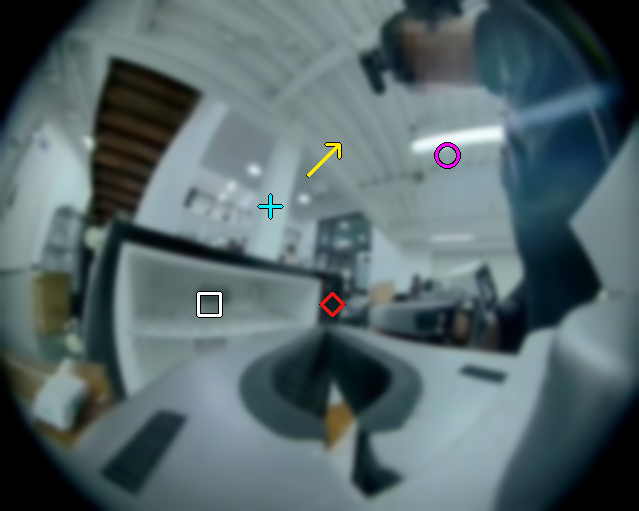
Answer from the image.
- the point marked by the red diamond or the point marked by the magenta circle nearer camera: point marked by the red diamond
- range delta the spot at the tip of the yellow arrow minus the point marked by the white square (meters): 1.43
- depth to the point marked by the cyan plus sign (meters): 1.19
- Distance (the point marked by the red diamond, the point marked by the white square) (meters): 0.33
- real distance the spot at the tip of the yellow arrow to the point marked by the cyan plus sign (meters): 1.41
